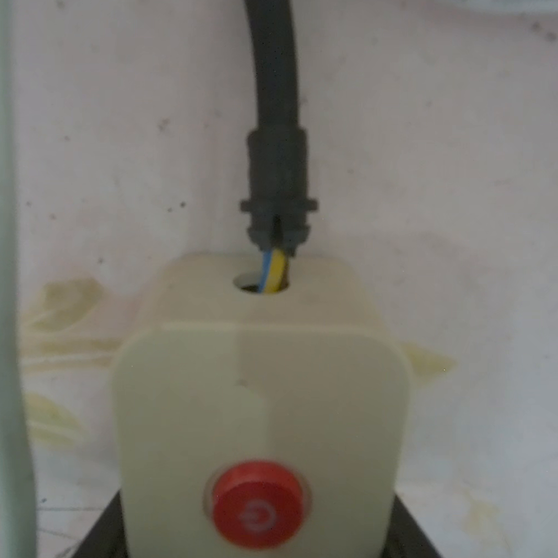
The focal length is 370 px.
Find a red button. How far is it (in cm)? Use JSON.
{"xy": [256, 498], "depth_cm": 6.4}
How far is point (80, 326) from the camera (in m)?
0.088
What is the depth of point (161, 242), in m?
0.081
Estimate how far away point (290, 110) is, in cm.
6.4
